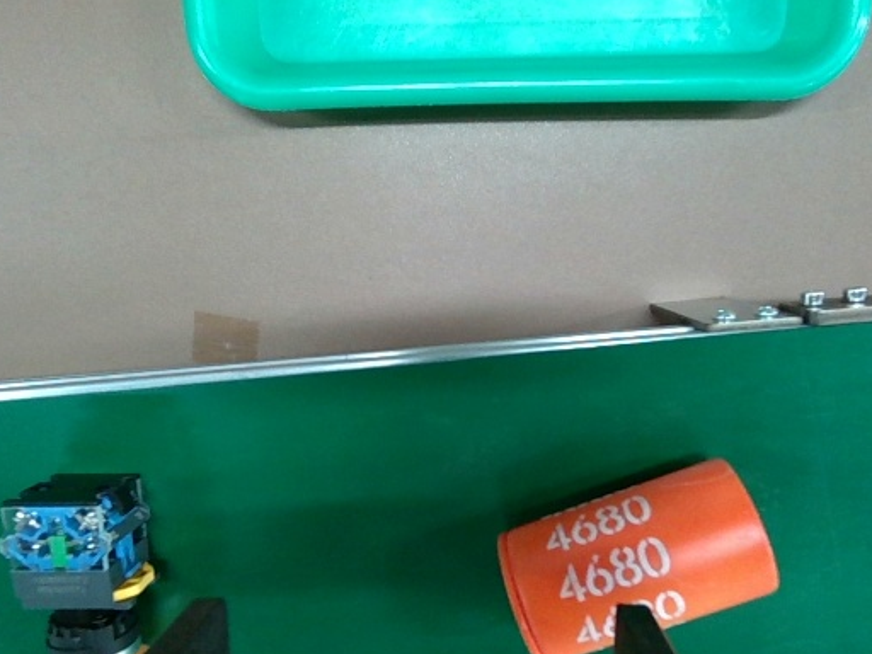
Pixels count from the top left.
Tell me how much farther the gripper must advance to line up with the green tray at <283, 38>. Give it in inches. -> About 4.8 inches.
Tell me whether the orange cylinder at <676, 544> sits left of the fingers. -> No.
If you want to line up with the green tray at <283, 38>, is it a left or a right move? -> Left.
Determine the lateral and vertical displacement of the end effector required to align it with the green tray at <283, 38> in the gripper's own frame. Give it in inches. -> 2.5 inches to the left, 7.3 inches up.
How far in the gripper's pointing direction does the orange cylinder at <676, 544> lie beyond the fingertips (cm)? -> About 4.3 centimeters.
